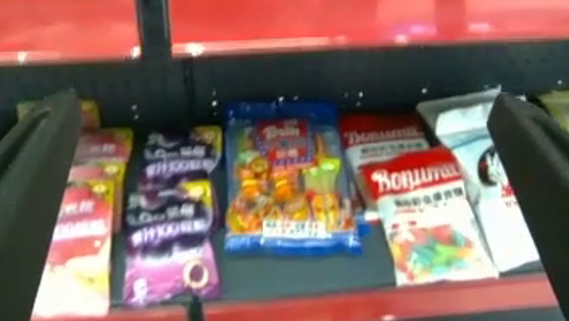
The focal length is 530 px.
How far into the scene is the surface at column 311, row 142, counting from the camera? 72.1cm
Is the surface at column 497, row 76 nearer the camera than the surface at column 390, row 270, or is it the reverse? The surface at column 390, row 270
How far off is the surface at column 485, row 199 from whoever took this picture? 68.8cm
